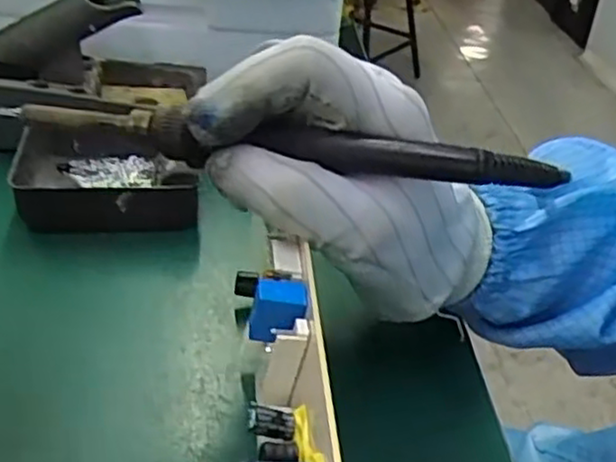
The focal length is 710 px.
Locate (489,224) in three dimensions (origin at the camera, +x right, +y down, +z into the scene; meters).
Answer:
(0.077, -0.003, 0.298)

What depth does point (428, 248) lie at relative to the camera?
26.8 centimetres

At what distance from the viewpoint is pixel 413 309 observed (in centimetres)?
28.7

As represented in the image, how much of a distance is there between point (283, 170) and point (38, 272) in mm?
169

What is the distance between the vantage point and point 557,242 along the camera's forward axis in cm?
31.2

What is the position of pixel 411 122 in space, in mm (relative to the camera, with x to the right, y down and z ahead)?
(37, -38, 250)

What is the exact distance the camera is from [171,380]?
29.8 centimetres

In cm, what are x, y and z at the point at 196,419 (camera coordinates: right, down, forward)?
(-4.4, 7.4, 28.5)

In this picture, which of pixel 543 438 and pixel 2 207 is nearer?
pixel 2 207

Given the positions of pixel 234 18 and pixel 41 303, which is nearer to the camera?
pixel 41 303

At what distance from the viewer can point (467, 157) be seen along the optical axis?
0.24 m

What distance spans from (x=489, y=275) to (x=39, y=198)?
22.1cm

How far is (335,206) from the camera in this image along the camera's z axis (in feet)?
0.79

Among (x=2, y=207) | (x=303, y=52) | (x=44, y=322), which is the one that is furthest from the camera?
(x=2, y=207)

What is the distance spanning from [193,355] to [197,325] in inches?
0.73

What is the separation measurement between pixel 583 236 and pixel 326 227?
13.7 centimetres

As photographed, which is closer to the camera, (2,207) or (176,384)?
(176,384)

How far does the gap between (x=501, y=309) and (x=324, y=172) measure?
11.9 cm

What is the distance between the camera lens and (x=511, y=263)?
1.000 feet

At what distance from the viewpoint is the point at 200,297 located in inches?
13.37

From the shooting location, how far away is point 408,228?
0.26 m

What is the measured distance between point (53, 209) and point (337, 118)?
187mm

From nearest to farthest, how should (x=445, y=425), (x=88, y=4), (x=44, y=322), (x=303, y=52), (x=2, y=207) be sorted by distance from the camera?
(x=303, y=52) < (x=445, y=425) < (x=44, y=322) < (x=2, y=207) < (x=88, y=4)
